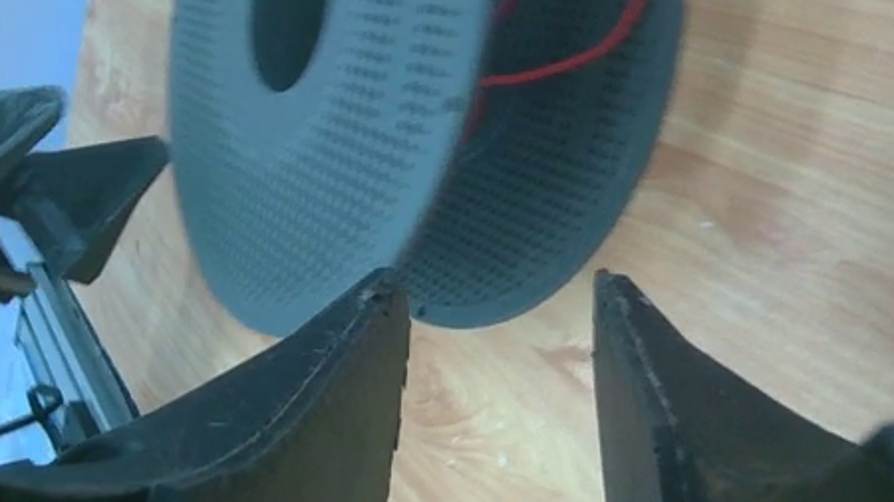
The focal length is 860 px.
The distance from the gripper fingertips to the spool at pixel [360, 163] is what?
1. 44 mm 2. 78 mm 3. 25 mm 4. 14 mm
2.

